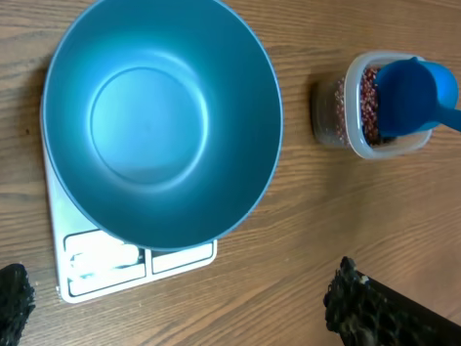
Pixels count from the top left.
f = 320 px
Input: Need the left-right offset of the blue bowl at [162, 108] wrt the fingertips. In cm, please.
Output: Left by 2.0 cm.
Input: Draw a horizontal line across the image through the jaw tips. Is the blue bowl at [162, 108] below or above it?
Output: Above.
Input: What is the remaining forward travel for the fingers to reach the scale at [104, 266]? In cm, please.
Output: 13.5 cm.
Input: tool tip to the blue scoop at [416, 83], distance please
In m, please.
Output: 0.376 m.
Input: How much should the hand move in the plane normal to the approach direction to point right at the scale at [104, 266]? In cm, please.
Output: Left by 7.0 cm; down by 11.9 cm.
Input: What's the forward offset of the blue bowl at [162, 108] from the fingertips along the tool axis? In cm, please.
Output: 19.0 cm.
